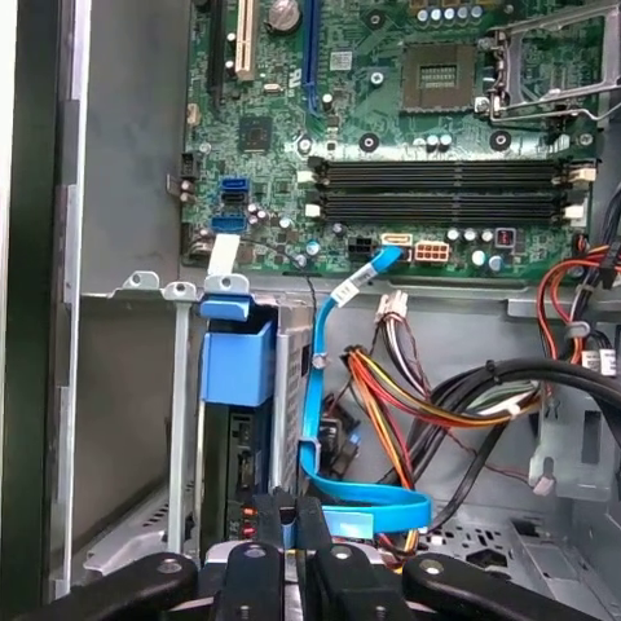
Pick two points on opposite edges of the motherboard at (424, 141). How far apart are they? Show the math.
Physical span ≈ 24.6 cm
Opposite edges: (185, 141), (598, 141)
Span in pixels = 598 - 185 = 413 px
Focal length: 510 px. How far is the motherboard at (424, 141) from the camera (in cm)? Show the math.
Distance from the camera = focal length × physical span / span in pixels = 510 × 24.6 / 413 = 30.4 cm
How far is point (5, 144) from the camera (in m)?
0.393
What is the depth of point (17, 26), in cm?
19.0
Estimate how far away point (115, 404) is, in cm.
27.3
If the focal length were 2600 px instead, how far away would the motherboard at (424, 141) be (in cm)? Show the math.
Distance from the camera = focal length × physical span / span in pixels = 2600 × 24.6 / 413 = 154.9 cm
